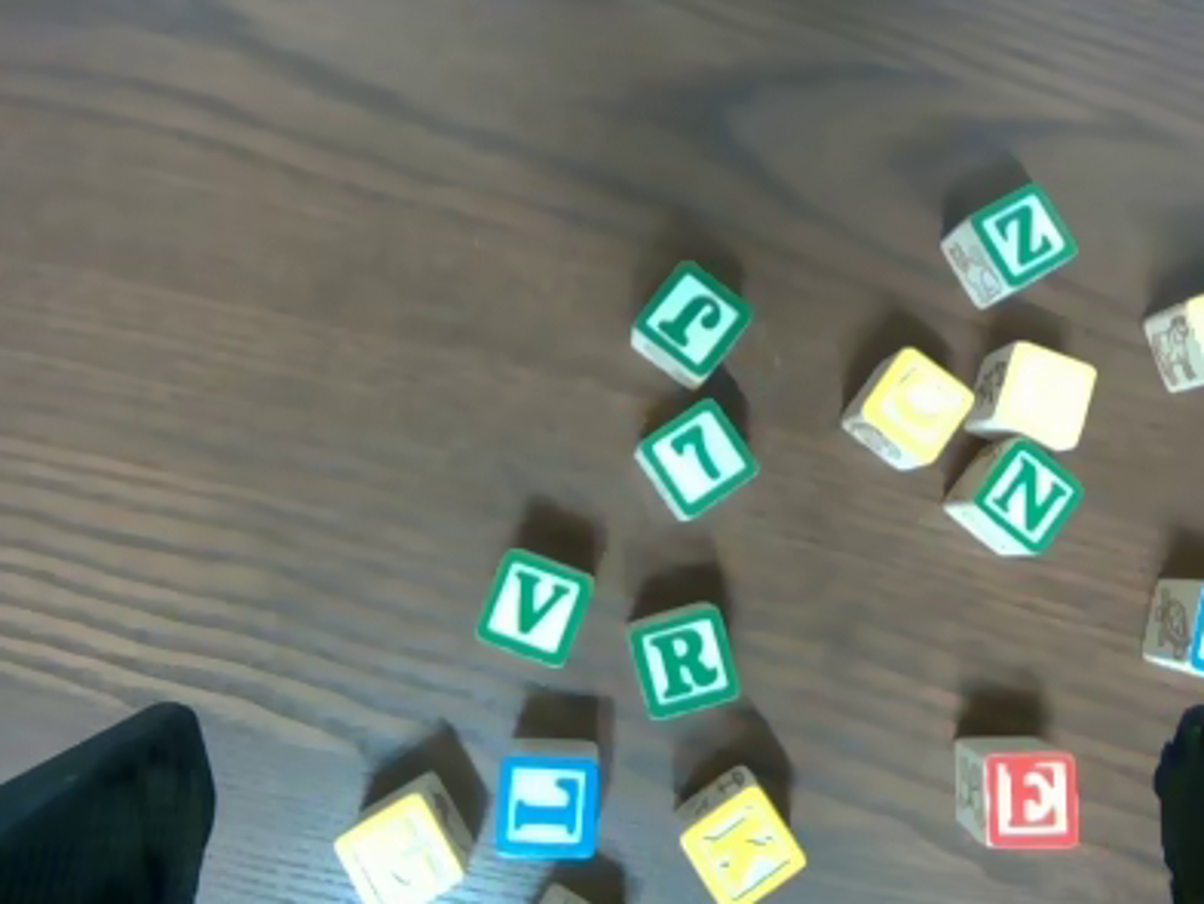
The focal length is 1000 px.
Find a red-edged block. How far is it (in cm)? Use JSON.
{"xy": [1018, 810], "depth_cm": 32.0}
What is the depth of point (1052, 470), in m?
0.34
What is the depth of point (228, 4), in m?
0.37
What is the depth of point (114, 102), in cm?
36.2
